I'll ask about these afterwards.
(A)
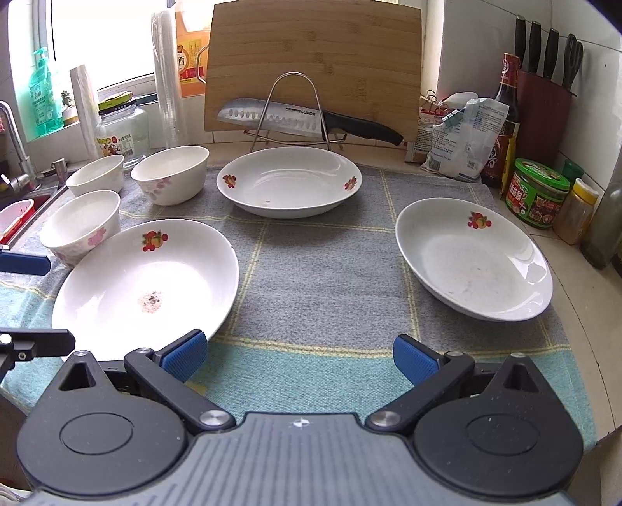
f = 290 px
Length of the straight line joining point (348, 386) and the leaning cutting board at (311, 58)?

17.9 in

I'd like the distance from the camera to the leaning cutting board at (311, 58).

14.8 in

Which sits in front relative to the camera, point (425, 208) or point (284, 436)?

point (284, 436)

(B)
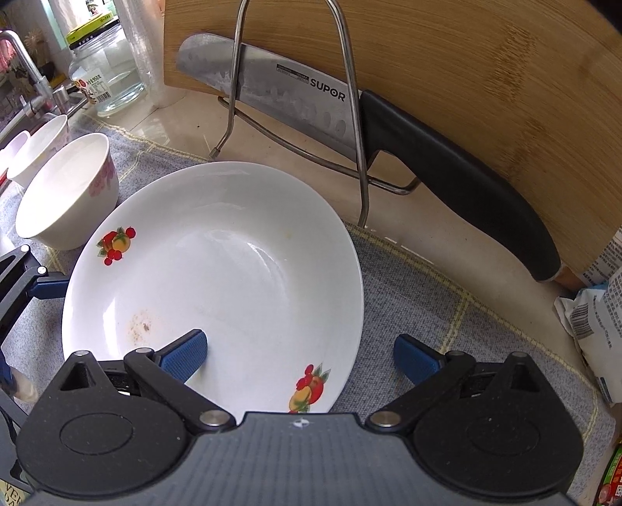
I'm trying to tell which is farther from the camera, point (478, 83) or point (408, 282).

point (408, 282)

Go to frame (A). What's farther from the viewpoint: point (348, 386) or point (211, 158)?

point (211, 158)

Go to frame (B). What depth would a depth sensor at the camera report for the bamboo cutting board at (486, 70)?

3.5 in

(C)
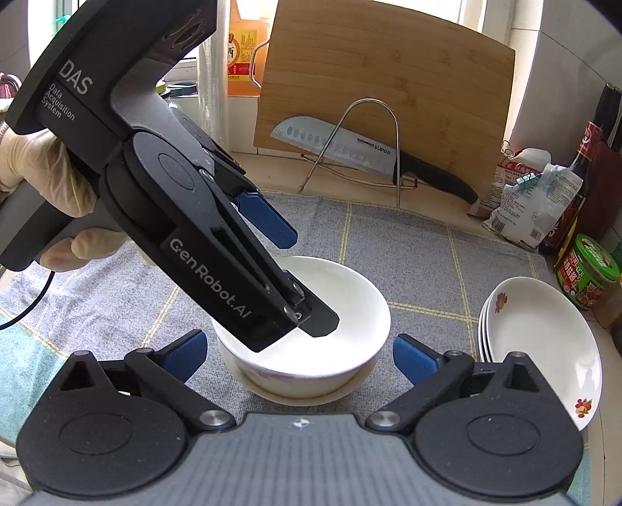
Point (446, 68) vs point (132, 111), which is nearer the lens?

point (132, 111)

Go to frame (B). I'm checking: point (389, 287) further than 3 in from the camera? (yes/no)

yes

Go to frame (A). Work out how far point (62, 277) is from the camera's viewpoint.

10.3 in

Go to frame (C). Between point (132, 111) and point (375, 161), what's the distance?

13.2 in

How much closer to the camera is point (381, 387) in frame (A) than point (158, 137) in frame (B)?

2.8 in

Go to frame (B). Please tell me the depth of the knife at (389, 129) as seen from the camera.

4.8 in

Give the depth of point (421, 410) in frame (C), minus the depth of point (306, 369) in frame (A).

-5.6 in

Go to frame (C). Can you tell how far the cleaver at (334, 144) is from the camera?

14.3 in

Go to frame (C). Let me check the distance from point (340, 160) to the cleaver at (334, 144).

0.9 in

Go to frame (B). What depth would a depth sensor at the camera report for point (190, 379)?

5.7 in

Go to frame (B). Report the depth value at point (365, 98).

4.7 in

